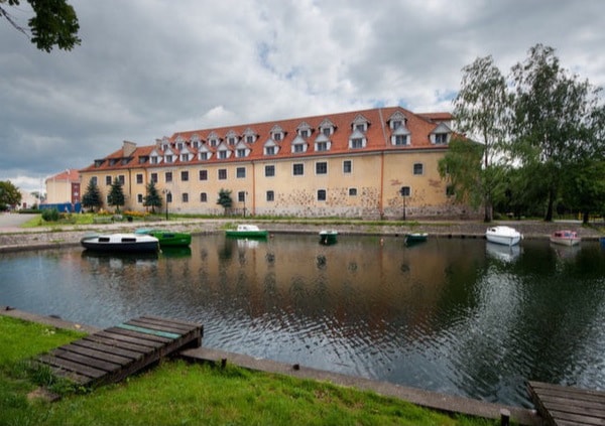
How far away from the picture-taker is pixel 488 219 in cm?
3281

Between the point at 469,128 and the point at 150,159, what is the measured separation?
149 feet

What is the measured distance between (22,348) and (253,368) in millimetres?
3979

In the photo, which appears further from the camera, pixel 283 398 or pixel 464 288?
pixel 464 288

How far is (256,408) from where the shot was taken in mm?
4020

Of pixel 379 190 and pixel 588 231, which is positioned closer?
pixel 588 231

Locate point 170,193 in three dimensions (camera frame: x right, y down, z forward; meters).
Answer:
(-20.48, -2.98, 49.53)

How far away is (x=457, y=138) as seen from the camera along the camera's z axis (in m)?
32.7

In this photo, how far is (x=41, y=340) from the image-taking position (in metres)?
6.00

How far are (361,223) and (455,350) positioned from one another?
2658 cm

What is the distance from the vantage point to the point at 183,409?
3.85 m

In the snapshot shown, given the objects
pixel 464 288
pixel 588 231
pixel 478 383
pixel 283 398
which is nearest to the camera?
pixel 283 398

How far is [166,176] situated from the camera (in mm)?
49719

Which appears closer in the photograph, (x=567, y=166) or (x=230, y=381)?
(x=230, y=381)

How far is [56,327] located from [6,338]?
1.11m

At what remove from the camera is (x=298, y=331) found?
8.52 meters

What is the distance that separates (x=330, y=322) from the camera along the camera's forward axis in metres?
9.15

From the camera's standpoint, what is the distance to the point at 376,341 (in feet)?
25.8

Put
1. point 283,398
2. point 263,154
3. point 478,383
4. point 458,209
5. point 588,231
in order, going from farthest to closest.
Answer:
point 263,154 → point 458,209 → point 588,231 → point 478,383 → point 283,398

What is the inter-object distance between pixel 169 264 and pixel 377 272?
1146cm

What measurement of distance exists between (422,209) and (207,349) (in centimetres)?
3509

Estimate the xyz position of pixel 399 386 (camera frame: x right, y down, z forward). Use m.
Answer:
(1.49, 2.65, 4.87)

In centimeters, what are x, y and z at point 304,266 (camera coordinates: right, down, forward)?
(8, 287, 1711)
